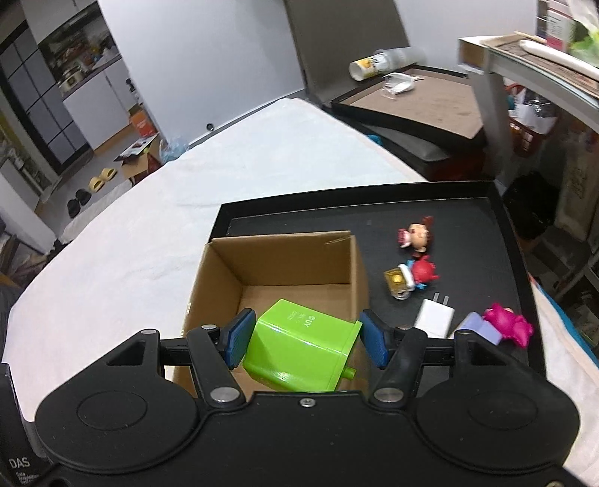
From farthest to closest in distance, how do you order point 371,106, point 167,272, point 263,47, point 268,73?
point 268,73
point 263,47
point 371,106
point 167,272

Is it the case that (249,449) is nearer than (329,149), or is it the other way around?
(249,449)

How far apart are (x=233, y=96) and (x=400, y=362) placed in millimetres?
1649

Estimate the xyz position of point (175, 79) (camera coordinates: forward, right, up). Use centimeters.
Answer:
(113.9, -69.4, 88.0)

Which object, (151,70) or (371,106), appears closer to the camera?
(371,106)

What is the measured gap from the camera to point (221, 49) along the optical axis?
1145 millimetres

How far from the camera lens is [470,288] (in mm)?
288

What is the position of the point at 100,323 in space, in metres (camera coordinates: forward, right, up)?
(0.374, -0.363, -0.132)

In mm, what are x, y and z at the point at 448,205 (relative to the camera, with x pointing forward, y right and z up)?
(353, 197, 60)

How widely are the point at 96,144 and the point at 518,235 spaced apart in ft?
9.919

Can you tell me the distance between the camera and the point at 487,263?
11.70 inches

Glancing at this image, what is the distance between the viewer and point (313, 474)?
0.035 meters

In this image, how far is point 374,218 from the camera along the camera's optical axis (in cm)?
37.0

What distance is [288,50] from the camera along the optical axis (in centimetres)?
132.4

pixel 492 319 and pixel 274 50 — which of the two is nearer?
pixel 492 319

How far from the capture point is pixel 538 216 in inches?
21.21

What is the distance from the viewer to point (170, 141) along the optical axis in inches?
53.03

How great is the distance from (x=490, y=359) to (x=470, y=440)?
0.042 m

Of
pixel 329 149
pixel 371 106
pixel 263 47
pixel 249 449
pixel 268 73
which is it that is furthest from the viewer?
pixel 268 73

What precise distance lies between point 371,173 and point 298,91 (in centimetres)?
142.3

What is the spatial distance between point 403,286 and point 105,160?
251.1 centimetres

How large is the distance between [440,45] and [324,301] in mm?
857

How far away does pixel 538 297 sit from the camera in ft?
0.821
